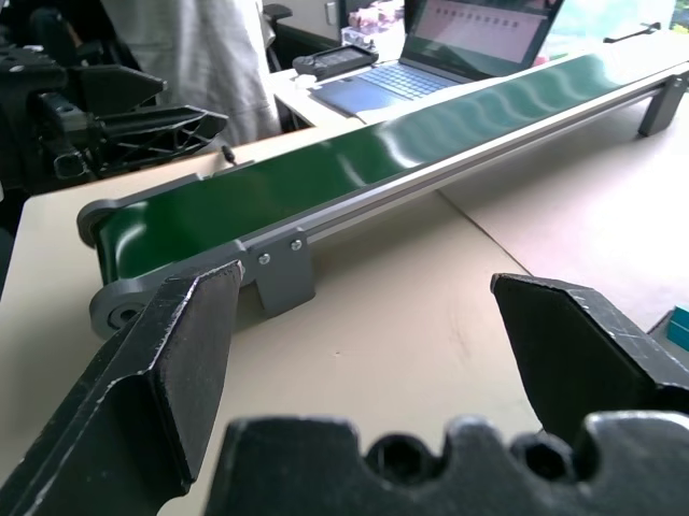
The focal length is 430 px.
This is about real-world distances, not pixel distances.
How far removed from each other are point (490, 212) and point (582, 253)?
0.084m

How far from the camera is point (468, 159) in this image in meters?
0.328

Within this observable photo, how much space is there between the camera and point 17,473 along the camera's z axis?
0.161ft

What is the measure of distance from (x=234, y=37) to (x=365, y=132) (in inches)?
22.88

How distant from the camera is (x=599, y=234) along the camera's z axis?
0.353m

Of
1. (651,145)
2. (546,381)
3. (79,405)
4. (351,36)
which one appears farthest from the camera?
(351,36)

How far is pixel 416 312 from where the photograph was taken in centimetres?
30.5

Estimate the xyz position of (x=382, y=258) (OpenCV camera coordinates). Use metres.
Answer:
(0.033, 0.000, 0.349)

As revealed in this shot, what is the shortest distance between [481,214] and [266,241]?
0.212 meters

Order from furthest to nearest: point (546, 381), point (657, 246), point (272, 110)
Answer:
point (272, 110) > point (657, 246) > point (546, 381)

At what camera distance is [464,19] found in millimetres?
781

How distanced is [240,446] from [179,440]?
0.070ft

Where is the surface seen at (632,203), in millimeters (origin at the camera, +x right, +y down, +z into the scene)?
(261, -50, 380)

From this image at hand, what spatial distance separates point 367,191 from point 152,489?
25.3 cm

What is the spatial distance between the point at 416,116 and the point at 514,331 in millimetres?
295

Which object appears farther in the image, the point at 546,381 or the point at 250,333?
the point at 250,333

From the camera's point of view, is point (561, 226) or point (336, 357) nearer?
point (336, 357)

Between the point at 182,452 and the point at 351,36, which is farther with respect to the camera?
the point at 351,36

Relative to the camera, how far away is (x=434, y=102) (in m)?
0.455

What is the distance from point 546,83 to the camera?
398 mm

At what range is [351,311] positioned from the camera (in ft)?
1.012

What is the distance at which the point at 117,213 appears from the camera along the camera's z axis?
0.878 feet

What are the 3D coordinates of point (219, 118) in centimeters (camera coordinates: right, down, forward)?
(-9.2, -10.4, 31.2)
